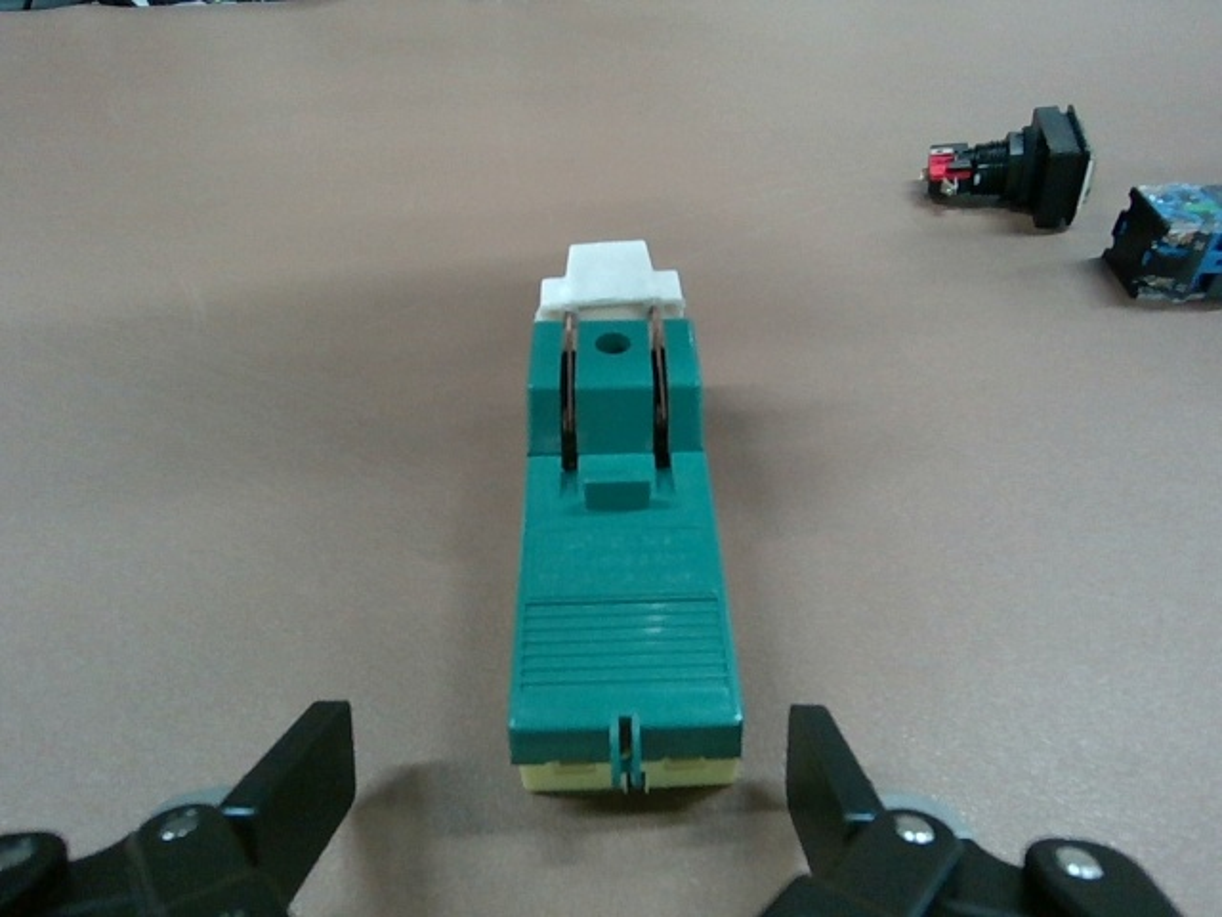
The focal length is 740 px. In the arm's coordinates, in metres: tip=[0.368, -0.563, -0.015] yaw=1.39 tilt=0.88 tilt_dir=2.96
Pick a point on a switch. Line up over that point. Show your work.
Switch: at (621, 574)
Going straight down, the gripper lands at: (570, 746)
Gap right in the image ≈ 0.012 m
Gap up in the image ≈ 0.019 m
Image right, in the arm's axes = (cos(yaw), sin(yaw)) = (cos(1.39), sin(1.39)) = (0.180, 0.984)
Image up, in the arm's axes = (-sin(yaw), cos(yaw)) = (-0.984, 0.180)
Move = gap right · image right + gap up · image up = 0.012 · (0.180, 0.984) + 0.019 · (-0.984, 0.180) = (-0.017, 0.015) m
New position = tip + move = (0.368, -0.563) + (-0.017, 0.015) = (0.351, -0.548) m
Length of the move = √((-0.017)² + 0.015²) = 0.023 m
Lined up before moving (within 0.02 m)? 0.023 ≥ 0.02, so no
